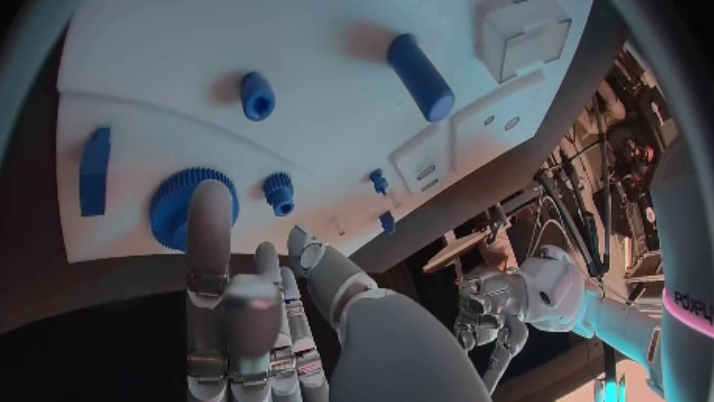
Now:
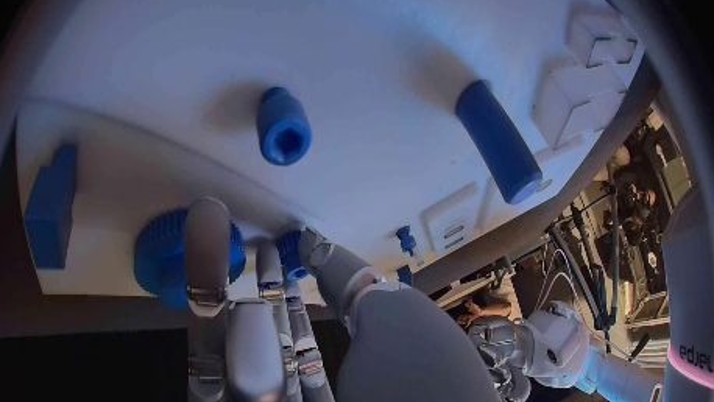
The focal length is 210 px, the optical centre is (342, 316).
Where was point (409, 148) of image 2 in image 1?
[360, 98]
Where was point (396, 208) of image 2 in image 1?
[365, 152]
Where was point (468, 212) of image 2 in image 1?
[435, 152]
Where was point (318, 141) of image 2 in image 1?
[283, 101]
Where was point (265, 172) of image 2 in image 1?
[250, 128]
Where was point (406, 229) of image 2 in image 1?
[377, 172]
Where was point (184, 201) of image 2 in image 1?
[190, 163]
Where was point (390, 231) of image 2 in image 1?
[363, 175]
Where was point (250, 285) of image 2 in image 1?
[244, 234]
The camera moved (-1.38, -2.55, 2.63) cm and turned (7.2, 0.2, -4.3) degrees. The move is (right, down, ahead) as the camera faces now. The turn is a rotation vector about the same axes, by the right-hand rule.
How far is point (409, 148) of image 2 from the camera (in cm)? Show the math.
In image 1: (360, 98)
Lens distortion: too large to triangulate
Depth by eye ≈ 8.2 cm
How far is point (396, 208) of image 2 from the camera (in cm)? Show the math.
In image 1: (365, 152)
Lens distortion: too large to triangulate
Depth by eye ≈ 13.4 cm
